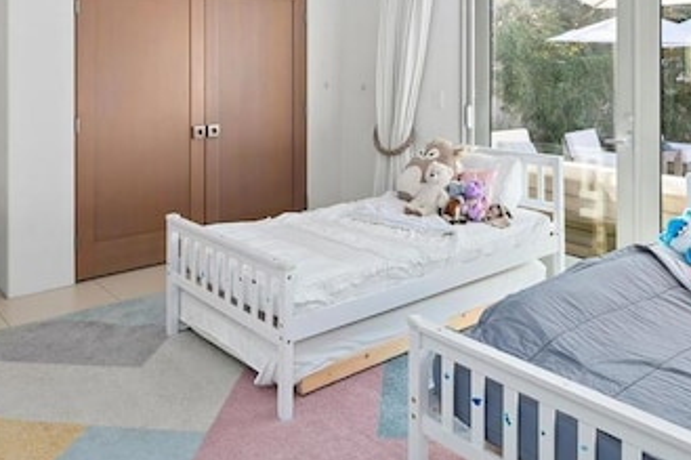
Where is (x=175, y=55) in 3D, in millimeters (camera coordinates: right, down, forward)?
(-1211, -1243, 5143)

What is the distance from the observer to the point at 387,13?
212 inches

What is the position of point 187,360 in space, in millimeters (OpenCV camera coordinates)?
(-771, 634, 3590)

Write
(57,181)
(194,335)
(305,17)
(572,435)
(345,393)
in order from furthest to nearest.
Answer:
1. (305,17)
2. (57,181)
3. (194,335)
4. (345,393)
5. (572,435)

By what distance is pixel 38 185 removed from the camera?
465cm

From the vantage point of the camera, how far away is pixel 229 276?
3344 millimetres

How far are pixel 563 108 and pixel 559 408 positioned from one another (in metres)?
3.11

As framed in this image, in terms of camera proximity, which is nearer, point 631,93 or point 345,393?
point 345,393

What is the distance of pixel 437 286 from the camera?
3.59m

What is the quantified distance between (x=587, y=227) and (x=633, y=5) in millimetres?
1357

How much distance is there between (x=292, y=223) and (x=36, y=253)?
5.96 ft

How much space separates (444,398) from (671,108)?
105 inches

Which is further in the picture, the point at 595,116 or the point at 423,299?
the point at 595,116

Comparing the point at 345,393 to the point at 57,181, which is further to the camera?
the point at 57,181

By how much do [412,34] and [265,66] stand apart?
1193mm

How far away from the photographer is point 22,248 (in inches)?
182

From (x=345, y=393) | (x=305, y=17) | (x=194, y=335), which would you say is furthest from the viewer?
(x=305, y=17)

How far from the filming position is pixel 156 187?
205 inches

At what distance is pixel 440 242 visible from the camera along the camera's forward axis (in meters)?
3.67

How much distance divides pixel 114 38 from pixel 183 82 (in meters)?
0.58

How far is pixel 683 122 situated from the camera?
401 centimetres

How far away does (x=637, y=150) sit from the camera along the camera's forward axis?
4197 mm

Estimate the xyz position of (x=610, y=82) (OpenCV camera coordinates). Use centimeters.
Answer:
(157, -87, 431)
